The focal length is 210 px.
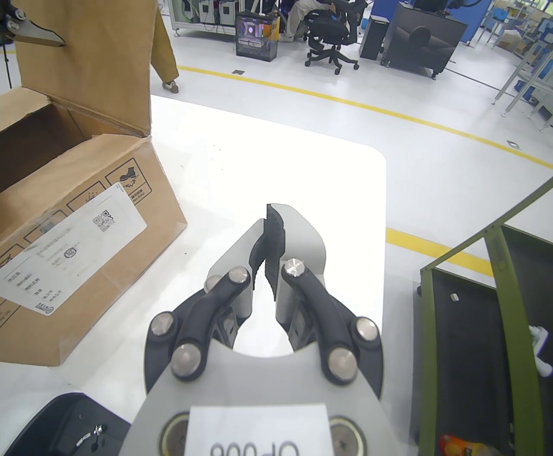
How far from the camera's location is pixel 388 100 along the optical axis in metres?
2.10

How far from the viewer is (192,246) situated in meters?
0.32

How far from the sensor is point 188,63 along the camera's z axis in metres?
2.31

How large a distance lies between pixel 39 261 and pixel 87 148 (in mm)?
122

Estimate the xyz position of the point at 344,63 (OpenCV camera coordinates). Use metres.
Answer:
(1.009, -2.063, 2.630)

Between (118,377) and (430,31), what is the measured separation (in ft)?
12.83

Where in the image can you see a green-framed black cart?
[510, 302]

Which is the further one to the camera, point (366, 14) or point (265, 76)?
point (366, 14)

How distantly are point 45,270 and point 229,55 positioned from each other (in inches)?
123.52

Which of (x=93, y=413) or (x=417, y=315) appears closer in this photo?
(x=93, y=413)

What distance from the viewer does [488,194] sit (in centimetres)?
137.1

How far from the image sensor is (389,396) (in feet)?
2.31

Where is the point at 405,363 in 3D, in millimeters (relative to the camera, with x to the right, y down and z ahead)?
(539, 563, 766)

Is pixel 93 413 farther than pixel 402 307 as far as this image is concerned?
No

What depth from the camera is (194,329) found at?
0.212 feet

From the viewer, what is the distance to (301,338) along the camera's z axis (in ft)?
0.26

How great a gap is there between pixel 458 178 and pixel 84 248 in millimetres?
2052

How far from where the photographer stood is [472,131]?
188.7 cm
